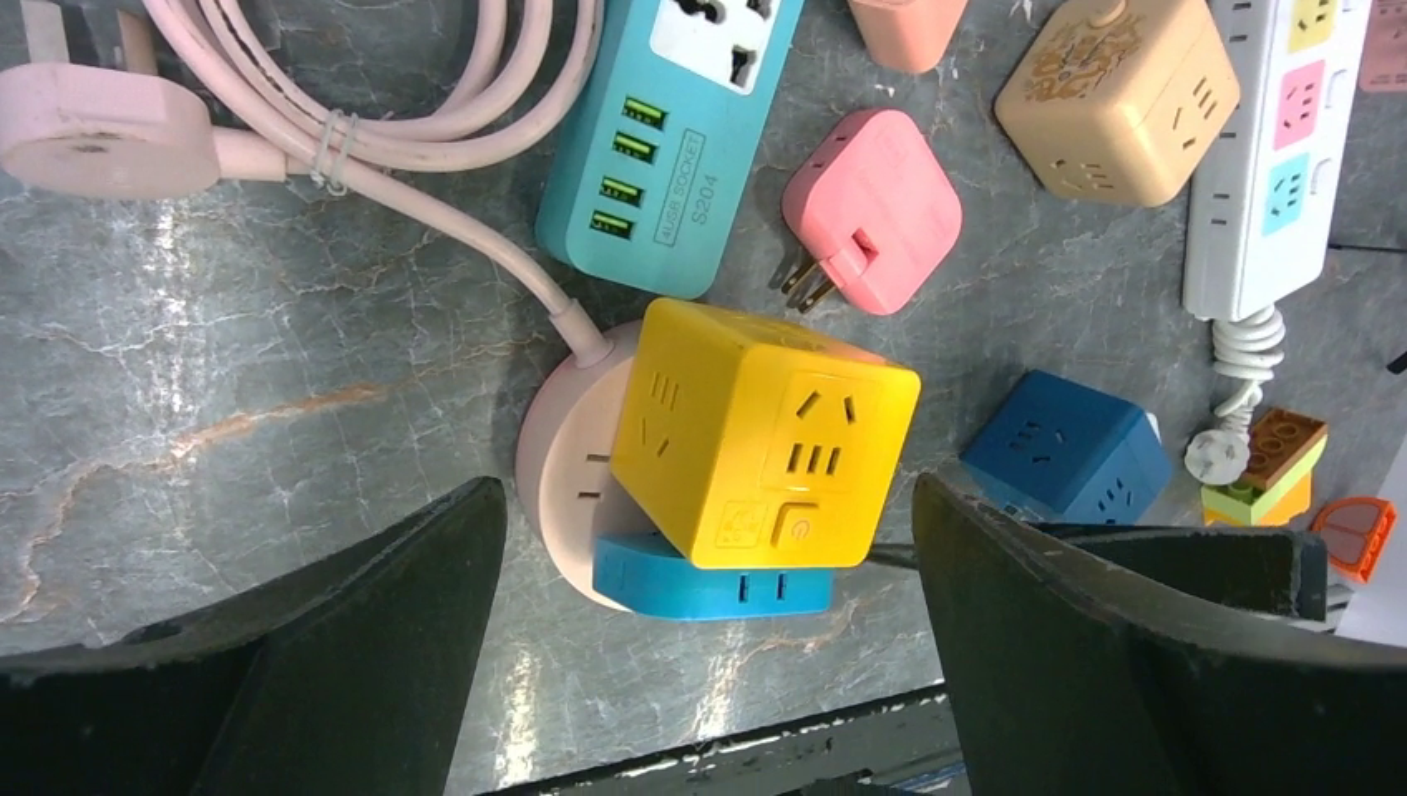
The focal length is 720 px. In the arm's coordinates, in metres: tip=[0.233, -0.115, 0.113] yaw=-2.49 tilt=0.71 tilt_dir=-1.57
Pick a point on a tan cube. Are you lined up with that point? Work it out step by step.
Tan cube: at (1120, 92)
Spot straight below the gripper: (586, 386)
Offset right in the image ≈ 0.182 m
Offset up in the image ≈ 0.085 m
Image right, in the arm's axes = (cos(yaw), sin(yaw)) = (cos(-2.49), sin(-2.49)) = (-0.795, -0.606)
Image up, in the arm's axes = (-sin(yaw), cos(yaw)) = (0.606, -0.795)
Move = offset right × image right + offset up × image up = 0.182 × (-0.795, -0.606) + 0.085 × (0.606, -0.795) = (-0.093, -0.178) m
Target = tip + move = (0.233, -0.115) + (-0.093, -0.178) = (0.140, -0.293) m
Distance to move = √((-0.093)² + (-0.178)²) = 0.201 m
Lined up (within 0.02 m)? 0.201 ≥ 0.02, so no
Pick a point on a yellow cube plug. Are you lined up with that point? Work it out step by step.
Yellow cube plug: at (764, 430)
Spot straight below the gripper: (586, 386)
Offset right in the image ≈ 0.025 m
Offset up in the image ≈ 0.003 m
Image right, in the arm's axes = (cos(yaw), sin(yaw)) = (cos(-2.49), sin(-2.49)) = (-0.795, -0.606)
Image up, in the arm's axes = (-sin(yaw), cos(yaw)) = (0.606, -0.795)
Move = offset right × image right + offset up × image up = 0.025 × (-0.795, -0.606) + 0.003 × (0.606, -0.795) = (-0.018, -0.018) m
Target = tip + move = (0.233, -0.115) + (-0.018, -0.018) = (0.215, -0.133) m
Distance to move = √((-0.018)² + (-0.018)²) = 0.025 m
Lined up (within 0.02 m)? 0.025 ≥ 0.02, so no
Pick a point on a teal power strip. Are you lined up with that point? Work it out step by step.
Teal power strip: at (672, 133)
Spot straight below the gripper: (586, 386)
Offset right in the image ≈ 0.027 m
Offset up in the image ≈ 0.071 m
Image right, in the arm's axes = (cos(yaw), sin(yaw)) = (cos(-2.49), sin(-2.49)) = (-0.795, -0.606)
Image up, in the arm's axes = (-sin(yaw), cos(yaw)) = (0.606, -0.795)
Move = offset right × image right + offset up × image up = 0.027 × (-0.795, -0.606) + 0.071 × (0.606, -0.795) = (0.022, -0.073) m
Target = tip + move = (0.233, -0.115) + (0.022, -0.073) = (0.255, -0.188) m
Distance to move = √(0.022² + (-0.073)²) = 0.076 m
Lined up (within 0.02 m)? 0.076 ≥ 0.02, so no
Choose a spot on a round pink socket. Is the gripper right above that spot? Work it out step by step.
Round pink socket: at (561, 471)
Spot straight below the gripper: (586, 386)
Offset right in the image ≈ -0.010 m
Offset up in the image ≈ -0.025 m
Image right, in the arm's axes = (cos(yaw), sin(yaw)) = (cos(-2.49), sin(-2.49)) = (-0.795, -0.606)
Image up, in the arm's axes = (-sin(yaw), cos(yaw)) = (0.606, -0.795)
Move = offset right × image right + offset up × image up = -0.010 × (-0.795, -0.606) + (-0.025) × (0.606, -0.795) = (-0.007, 0.026) m
Target = tip + move = (0.233, -0.115) + (-0.007, 0.026) = (0.226, -0.089) m
Distance to move = √((-0.007)² + 0.026²) = 0.027 m
Lined up (within 0.02 m)? 0.027 ≥ 0.02, so no
